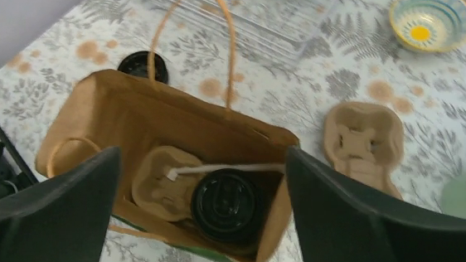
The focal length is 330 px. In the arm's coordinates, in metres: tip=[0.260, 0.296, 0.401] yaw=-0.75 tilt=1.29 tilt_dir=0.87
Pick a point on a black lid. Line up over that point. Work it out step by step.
Black lid: pixel (227, 207)
Where the gripper would land: (242, 215)
Error right in the image ~ -0.017 m
Error up in the image ~ 0.009 m
Image right, in the arm's axes = (cos(yaw), sin(yaw)) = (cos(-0.75), sin(-0.75)) = (0.732, -0.682)
Image up, in the arm's axes = (-sin(yaw), cos(yaw)) = (0.682, 0.732)
Move = error right * image right + error up * image up = -0.017 * (0.732, -0.682) + 0.009 * (0.682, 0.732) = (-0.006, 0.018) m
Target = tip + move = (0.260, 0.296) + (-0.006, 0.018) = (0.254, 0.314) m
Length of the move = sqrt((-0.006)**2 + 0.018**2) = 0.019 m
Lined up before the move (within 0.02 m)? 0.019 < 0.02, so yes
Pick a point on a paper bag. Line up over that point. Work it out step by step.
Paper bag: pixel (114, 108)
Where the gripper would land: (242, 215)
Error right in the image ~ -0.131 m
Error up in the image ~ 0.107 m
Image right, in the arm's axes = (cos(yaw), sin(yaw)) = (cos(-0.75), sin(-0.75)) = (0.732, -0.682)
Image up, in the arm's axes = (-sin(yaw), cos(yaw)) = (0.682, 0.732)
Move = error right * image right + error up * image up = -0.131 * (0.732, -0.682) + 0.107 * (0.682, 0.732) = (-0.023, 0.168) m
Target = tip + move = (0.260, 0.296) + (-0.023, 0.168) = (0.237, 0.464) m
Length of the move = sqrt((-0.023)**2 + 0.168**2) = 0.170 m
Lined up before the move (within 0.02 m)? 0.170 >= 0.02, so no
